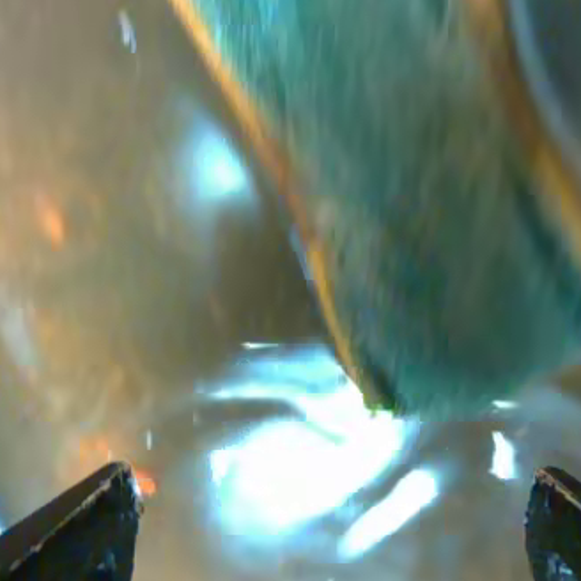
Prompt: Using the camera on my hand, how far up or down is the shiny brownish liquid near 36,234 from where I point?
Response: Up 0.028 m

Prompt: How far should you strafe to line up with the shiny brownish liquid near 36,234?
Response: Left 0.065 m

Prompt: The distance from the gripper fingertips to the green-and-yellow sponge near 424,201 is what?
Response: About 0.059 m

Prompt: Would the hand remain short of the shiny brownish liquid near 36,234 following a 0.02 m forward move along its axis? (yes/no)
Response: Yes

